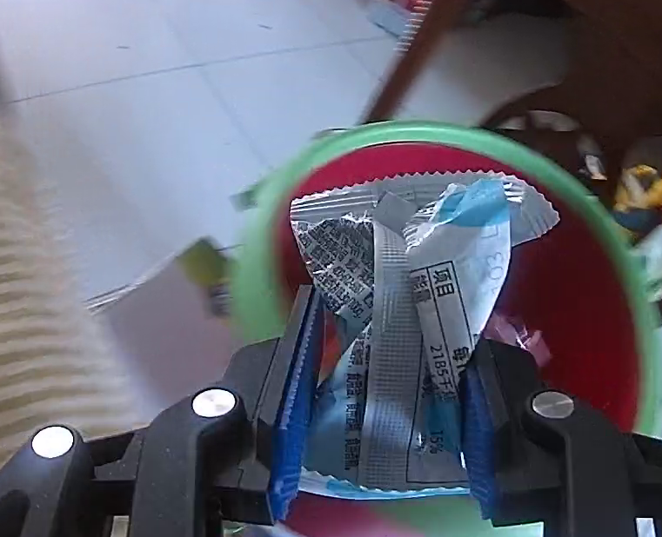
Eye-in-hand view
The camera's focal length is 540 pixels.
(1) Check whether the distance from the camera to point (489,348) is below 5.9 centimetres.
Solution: Nope.
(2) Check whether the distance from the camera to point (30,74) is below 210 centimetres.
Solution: Yep.
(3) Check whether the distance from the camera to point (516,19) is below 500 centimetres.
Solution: Yep.
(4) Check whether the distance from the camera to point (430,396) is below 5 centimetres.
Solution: Nope.
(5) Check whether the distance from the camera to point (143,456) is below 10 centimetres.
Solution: Yep.
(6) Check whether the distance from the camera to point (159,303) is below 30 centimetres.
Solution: Nope.
